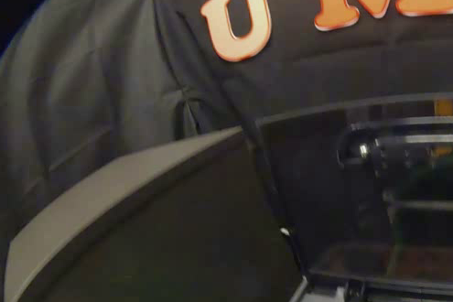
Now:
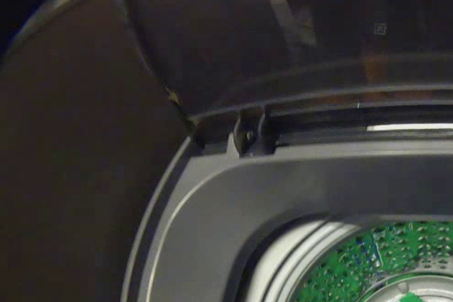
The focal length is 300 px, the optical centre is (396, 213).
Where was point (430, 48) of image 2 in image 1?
out of view
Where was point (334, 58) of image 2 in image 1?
[411, 261]
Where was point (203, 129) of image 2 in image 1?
[316, 277]
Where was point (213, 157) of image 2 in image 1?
[323, 297]
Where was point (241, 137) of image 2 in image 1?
[346, 293]
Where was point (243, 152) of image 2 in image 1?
[347, 301]
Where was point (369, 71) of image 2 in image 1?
[429, 271]
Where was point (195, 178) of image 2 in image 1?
out of view
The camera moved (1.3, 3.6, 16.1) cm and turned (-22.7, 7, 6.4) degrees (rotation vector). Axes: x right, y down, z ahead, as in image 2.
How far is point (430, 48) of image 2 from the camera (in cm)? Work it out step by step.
Match in image 1: out of view, so can't triangulate
Depth ≈ 13.9 cm
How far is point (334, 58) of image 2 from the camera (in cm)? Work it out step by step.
Match in image 1: (411, 261)
Lens distortion: too large to triangulate
Depth ≈ 14.8 cm
